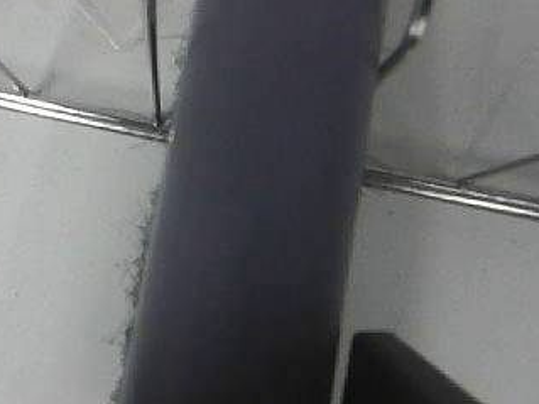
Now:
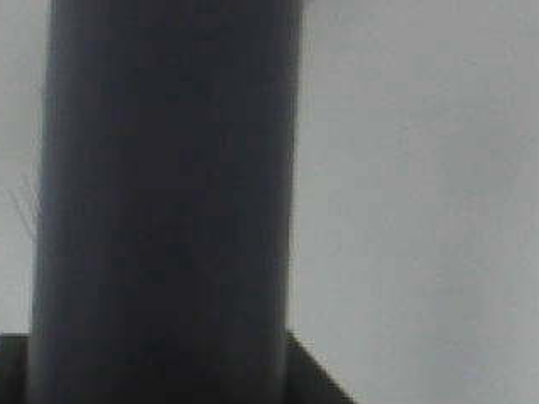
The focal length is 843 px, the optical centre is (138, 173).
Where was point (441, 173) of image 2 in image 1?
out of view
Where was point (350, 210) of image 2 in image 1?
out of view
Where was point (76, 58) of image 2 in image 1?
moved
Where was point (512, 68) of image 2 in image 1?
out of view
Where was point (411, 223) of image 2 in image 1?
out of view
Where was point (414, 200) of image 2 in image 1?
out of view
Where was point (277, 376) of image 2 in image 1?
on the gripper
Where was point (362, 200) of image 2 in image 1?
out of view
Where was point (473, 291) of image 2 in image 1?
out of view
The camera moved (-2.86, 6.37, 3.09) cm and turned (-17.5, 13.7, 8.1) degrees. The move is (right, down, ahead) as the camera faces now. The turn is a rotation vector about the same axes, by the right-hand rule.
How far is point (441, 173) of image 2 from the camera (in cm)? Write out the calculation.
Match in image 1: out of view, so can't triangulate
Estimated depth ≈ 22.3 cm
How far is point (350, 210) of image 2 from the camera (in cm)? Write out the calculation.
Match in image 1: out of view, so can't triangulate
Estimated depth ≈ 22.2 cm
